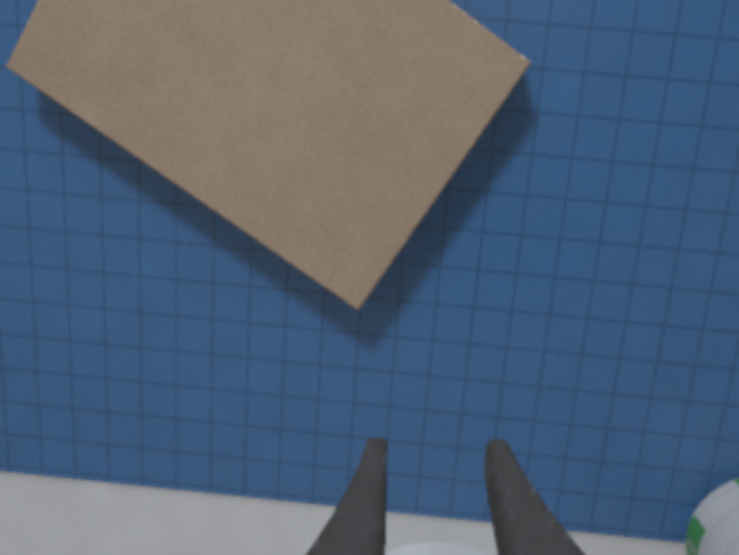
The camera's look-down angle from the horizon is 79°.
